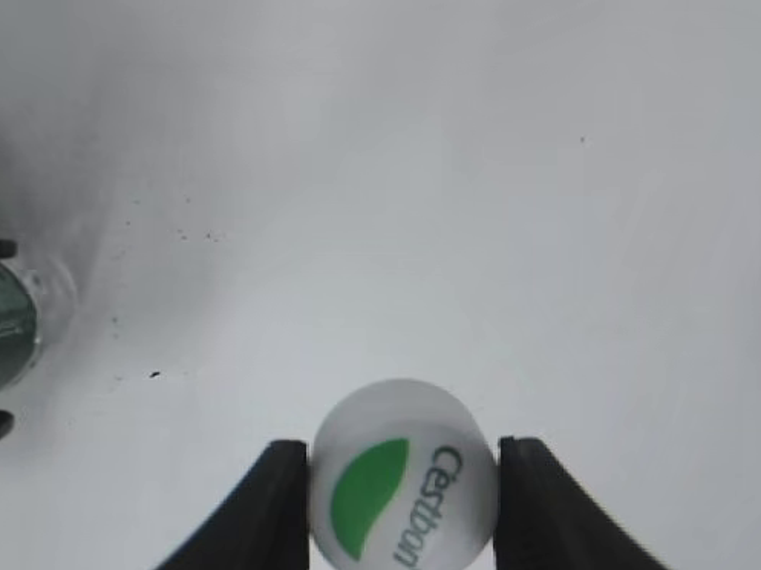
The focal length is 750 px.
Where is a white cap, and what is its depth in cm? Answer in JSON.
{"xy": [403, 484], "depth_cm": 10.9}
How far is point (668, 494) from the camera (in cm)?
30.4
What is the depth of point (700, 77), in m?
0.279
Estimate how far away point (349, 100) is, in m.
0.281
